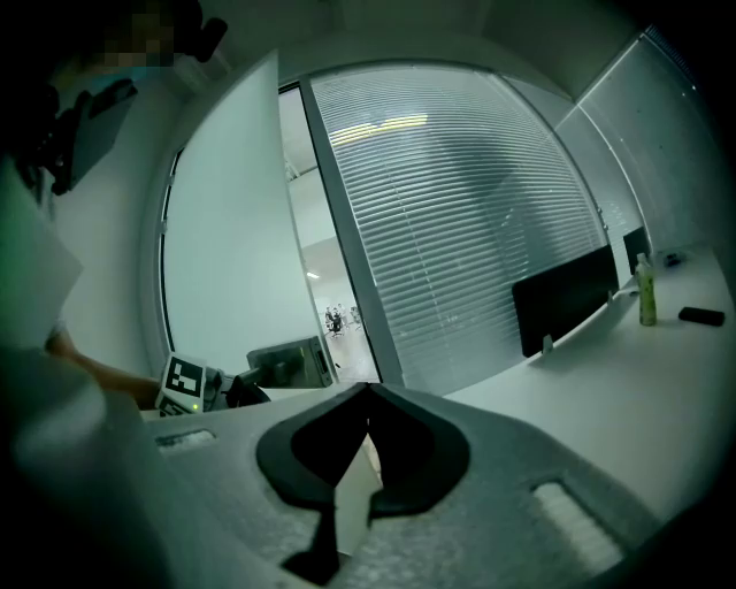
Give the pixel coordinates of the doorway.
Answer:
(306, 219)

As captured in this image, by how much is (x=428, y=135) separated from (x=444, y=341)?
679mm

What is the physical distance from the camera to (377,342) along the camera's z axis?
1.429 feet

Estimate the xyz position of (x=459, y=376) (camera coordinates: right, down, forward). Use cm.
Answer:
(25.0, 23.6, 43.0)

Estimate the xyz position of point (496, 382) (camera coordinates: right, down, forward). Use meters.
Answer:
(0.338, 0.241, 0.377)

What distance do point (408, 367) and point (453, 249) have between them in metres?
0.347

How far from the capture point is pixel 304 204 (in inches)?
69.05

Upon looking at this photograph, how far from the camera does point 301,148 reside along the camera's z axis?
4.895 feet

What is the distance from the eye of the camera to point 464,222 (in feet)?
1.478

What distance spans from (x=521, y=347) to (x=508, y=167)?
63.5cm

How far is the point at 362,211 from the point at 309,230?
1493mm

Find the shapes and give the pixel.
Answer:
(337, 319)

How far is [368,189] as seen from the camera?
0.460 metres

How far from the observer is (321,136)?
18.12 inches

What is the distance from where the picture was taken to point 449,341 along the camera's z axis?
0.438 m

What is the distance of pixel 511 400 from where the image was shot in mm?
288
